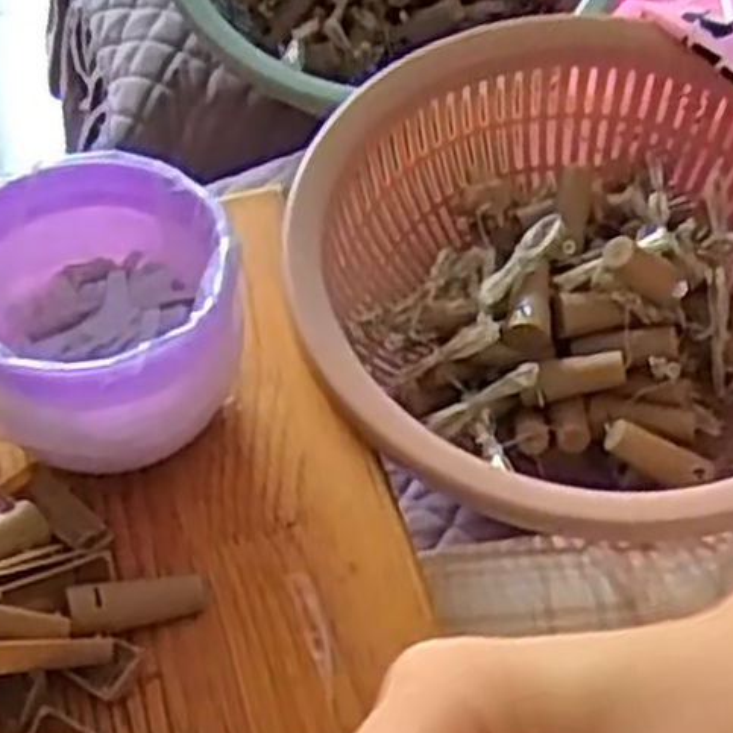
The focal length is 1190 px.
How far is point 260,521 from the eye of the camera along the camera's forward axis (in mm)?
471

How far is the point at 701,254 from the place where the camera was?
0.57 m

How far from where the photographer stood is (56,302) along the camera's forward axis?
49.6 cm

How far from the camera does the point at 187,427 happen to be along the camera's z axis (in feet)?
1.49

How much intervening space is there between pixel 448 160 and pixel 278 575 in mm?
268

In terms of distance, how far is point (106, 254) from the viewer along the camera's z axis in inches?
19.71

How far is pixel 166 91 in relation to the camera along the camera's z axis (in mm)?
797

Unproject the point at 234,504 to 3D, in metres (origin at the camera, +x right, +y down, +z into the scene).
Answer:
(-0.053, 0.055, 0.474)

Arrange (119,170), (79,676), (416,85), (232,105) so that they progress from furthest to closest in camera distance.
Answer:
(232,105) → (416,85) → (119,170) → (79,676)

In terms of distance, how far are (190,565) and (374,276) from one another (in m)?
0.20

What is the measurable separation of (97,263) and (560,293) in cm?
21.7

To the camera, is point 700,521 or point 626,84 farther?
point 626,84

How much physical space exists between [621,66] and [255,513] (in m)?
0.30

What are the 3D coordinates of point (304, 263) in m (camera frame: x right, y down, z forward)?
(-0.028, -0.047, 0.544)

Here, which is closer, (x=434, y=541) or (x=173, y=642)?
(x=173, y=642)

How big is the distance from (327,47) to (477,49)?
0.17 meters

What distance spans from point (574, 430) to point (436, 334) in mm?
80

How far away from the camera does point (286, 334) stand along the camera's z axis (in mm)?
526

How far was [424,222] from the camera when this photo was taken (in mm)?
633

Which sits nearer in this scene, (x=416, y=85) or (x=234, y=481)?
(x=234, y=481)

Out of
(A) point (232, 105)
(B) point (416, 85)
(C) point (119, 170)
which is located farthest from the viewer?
(A) point (232, 105)

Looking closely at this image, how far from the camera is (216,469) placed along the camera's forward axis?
486mm

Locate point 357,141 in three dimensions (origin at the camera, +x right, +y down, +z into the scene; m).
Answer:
(-0.004, -0.109, 0.575)
